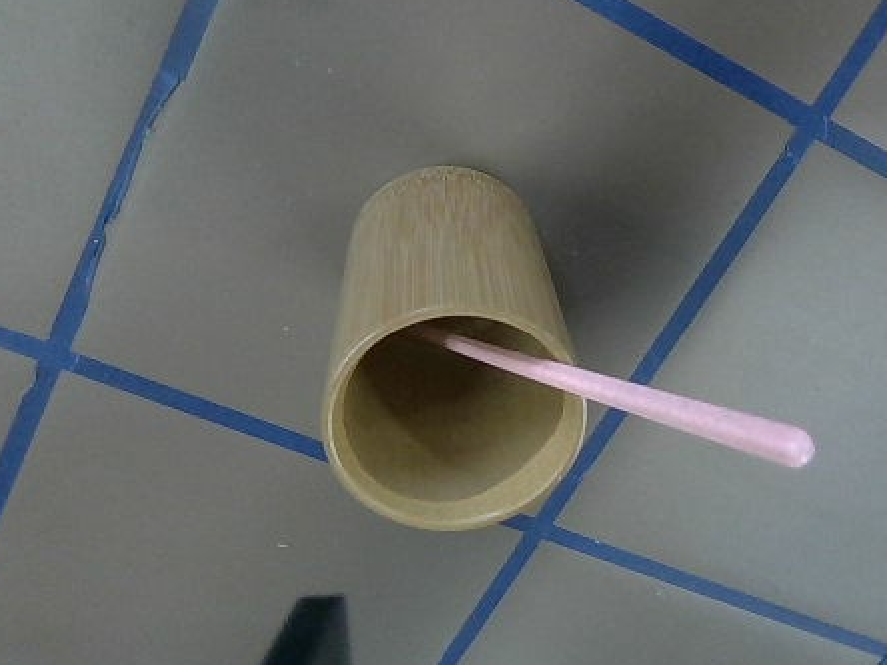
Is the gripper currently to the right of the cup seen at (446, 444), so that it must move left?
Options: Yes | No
Yes
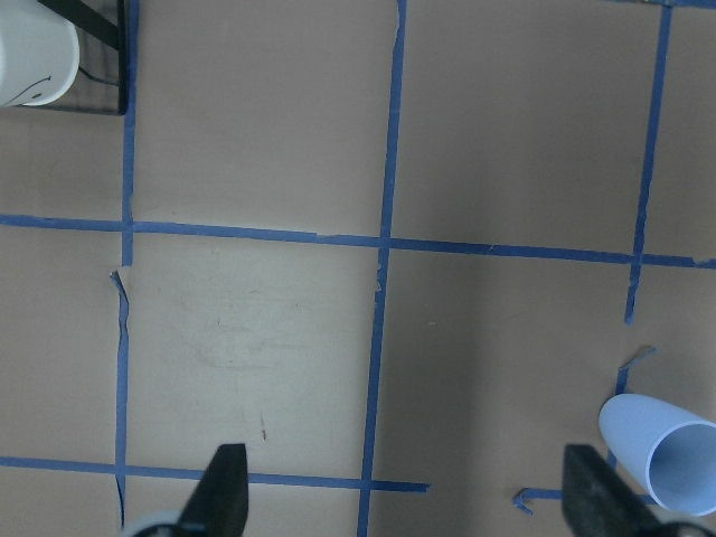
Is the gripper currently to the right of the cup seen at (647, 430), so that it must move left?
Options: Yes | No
No
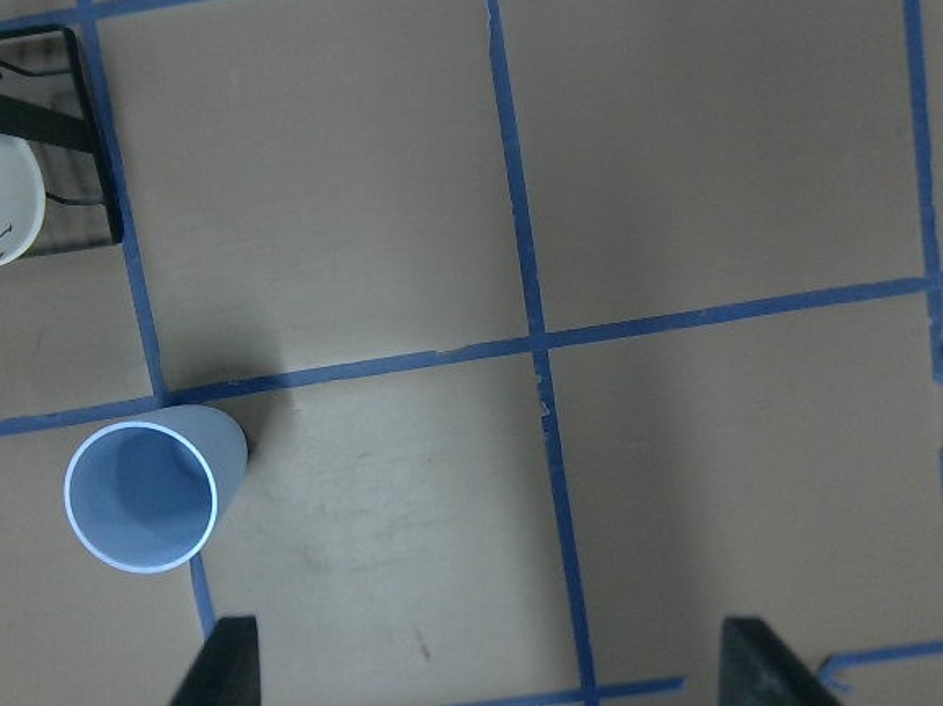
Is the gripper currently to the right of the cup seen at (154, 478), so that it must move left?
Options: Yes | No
Yes
